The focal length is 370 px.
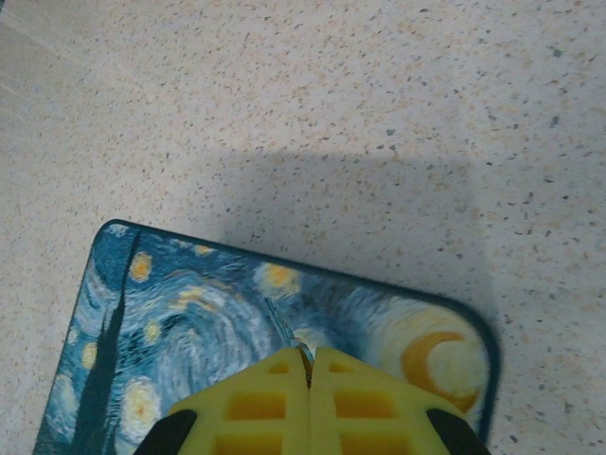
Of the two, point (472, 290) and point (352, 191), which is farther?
point (352, 191)

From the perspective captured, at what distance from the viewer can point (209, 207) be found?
24.6 centimetres

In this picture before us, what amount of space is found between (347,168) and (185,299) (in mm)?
109

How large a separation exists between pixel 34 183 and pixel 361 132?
351 millimetres

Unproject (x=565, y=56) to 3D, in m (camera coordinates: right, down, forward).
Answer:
(0.114, -0.076, 0.160)

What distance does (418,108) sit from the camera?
18.8 cm

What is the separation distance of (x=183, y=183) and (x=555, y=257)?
0.736 feet

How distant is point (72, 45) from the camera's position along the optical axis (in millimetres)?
393

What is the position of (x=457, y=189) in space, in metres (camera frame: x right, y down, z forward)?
(0.071, -0.020, 0.171)

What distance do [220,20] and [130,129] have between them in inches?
4.52

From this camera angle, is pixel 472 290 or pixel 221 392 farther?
pixel 472 290

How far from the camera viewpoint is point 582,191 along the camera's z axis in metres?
0.147

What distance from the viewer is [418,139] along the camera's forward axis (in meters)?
0.185

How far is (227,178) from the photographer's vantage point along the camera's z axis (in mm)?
243

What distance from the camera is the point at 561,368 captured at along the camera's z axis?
0.139 meters

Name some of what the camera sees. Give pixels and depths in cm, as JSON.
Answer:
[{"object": "key", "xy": [282, 321], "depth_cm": 13.1}, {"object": "box lid", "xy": [170, 314], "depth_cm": 14.5}]

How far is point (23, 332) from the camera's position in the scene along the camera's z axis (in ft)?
1.081
